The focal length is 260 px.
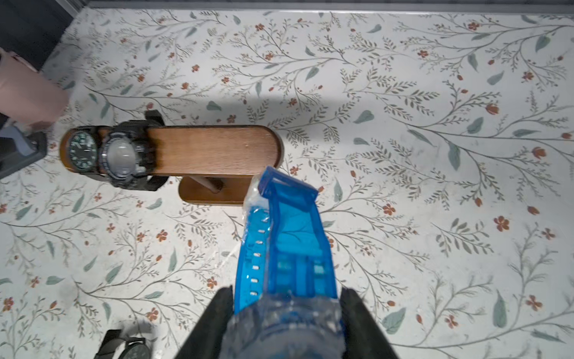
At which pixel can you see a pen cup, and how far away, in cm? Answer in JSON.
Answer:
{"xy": [20, 94], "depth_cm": 44.9}

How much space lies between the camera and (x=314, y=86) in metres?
0.428

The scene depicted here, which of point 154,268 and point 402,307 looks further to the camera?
point 154,268

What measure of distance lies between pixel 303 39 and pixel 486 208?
14.95 inches

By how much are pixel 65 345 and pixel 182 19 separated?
1.862 ft

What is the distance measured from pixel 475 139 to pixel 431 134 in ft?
0.187

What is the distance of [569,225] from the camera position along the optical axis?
12.11 inches

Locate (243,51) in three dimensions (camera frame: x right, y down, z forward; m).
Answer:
(-0.085, -0.231, 0.479)

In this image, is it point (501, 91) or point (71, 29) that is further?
point (71, 29)

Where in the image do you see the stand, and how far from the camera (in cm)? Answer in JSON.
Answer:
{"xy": [210, 151], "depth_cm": 24.8}

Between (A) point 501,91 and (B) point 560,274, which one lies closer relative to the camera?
(B) point 560,274

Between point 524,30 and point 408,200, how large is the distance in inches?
12.95

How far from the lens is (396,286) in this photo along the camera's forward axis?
1.058ft

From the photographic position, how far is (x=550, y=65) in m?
0.366

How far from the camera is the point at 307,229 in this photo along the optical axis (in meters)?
0.091

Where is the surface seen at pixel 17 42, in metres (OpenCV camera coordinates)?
(-0.624, -0.296, 0.577)

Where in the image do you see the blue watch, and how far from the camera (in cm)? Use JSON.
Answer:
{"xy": [283, 245], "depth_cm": 8.5}

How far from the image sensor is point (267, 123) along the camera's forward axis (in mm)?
422

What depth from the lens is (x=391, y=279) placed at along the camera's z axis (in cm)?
32.5

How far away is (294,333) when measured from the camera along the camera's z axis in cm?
7.0
